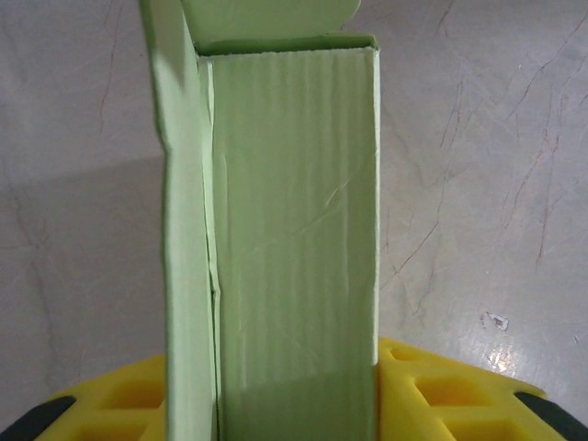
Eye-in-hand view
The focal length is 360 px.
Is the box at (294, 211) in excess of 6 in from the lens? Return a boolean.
false
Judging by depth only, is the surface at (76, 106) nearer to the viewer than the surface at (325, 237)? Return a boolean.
false
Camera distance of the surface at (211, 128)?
approx. 2.8 in
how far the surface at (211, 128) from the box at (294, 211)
approx. 0.9 in
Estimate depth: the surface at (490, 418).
approx. 2.2 in
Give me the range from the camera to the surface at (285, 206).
approx. 2.9 in
